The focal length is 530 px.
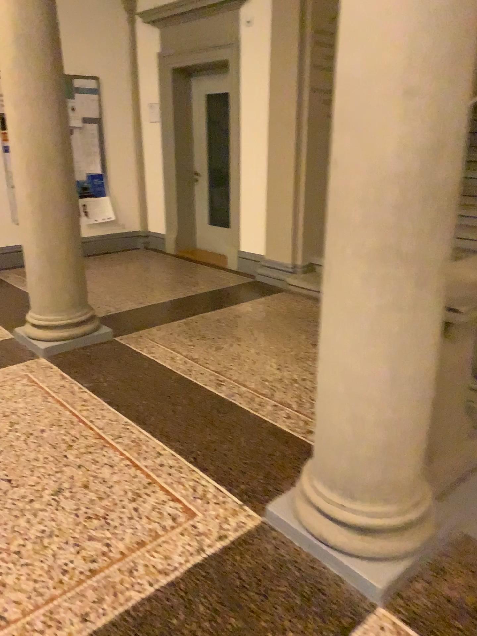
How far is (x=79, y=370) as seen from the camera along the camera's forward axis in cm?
334

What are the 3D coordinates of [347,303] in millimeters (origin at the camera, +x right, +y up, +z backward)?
(340, 24, -1630)

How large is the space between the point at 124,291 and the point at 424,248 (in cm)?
374

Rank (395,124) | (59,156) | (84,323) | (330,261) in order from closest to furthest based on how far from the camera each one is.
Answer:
(395,124) < (330,261) < (59,156) < (84,323)

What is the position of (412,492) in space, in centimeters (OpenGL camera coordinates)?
(62, -64, -188)

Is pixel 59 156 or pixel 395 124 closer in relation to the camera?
pixel 395 124

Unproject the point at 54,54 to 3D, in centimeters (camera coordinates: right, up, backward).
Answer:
(-116, 162, -334)

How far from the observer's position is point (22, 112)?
10.8 ft

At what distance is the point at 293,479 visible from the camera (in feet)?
7.48

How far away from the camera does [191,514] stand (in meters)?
2.07

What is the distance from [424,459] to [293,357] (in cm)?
154

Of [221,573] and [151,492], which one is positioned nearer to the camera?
[221,573]

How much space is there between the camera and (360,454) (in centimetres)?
177

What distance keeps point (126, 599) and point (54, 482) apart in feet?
2.46

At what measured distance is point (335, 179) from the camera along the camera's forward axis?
5.15 feet

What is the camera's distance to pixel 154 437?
2.58 metres

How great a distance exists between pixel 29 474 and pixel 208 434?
83 cm

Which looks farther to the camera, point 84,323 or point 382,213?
point 84,323

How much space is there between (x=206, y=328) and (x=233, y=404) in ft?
4.00

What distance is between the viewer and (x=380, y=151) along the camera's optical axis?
146 centimetres

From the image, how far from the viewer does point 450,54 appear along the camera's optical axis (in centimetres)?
138

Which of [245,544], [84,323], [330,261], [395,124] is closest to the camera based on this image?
[395,124]

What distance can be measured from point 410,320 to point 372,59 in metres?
0.75
